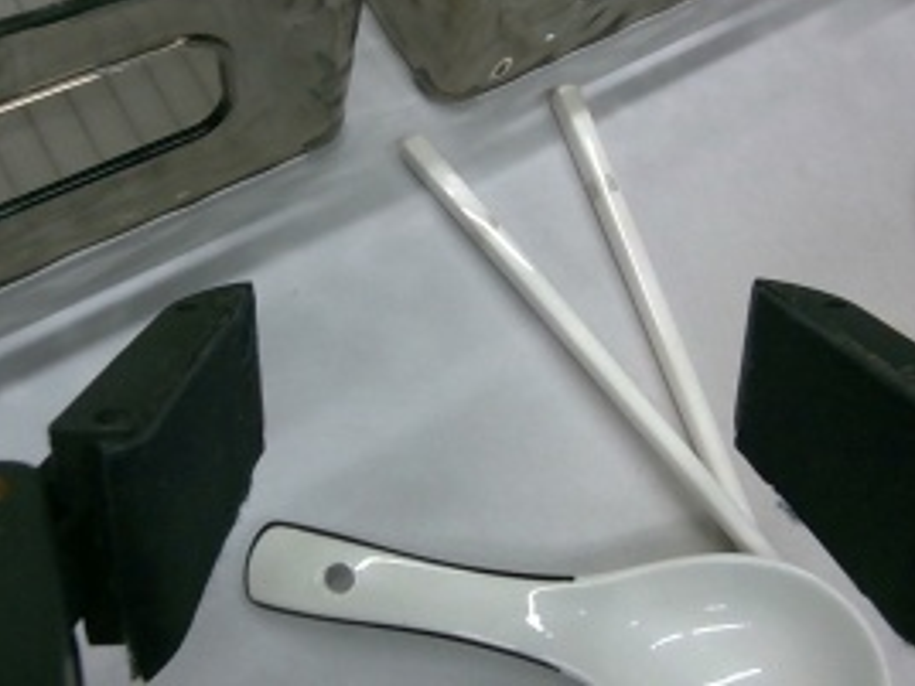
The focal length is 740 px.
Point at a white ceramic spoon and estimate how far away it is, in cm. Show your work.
Position in the image: (708, 619)
Opposite edges: (245, 591), (869, 632)
Size in pixels = sqrt((869 - 245)^2 + (632 - 591)^2) = 625 px
True size ≈ 13.4 cm
Distance from the camera = focal length * true size / size in pixels = 740 * 13.4 / 625 = 15.9 cm
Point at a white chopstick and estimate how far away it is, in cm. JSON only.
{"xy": [435, 172], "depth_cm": 19.6}
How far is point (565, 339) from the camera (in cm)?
19.1
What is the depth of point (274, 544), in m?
0.16
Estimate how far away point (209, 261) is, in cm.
18.0
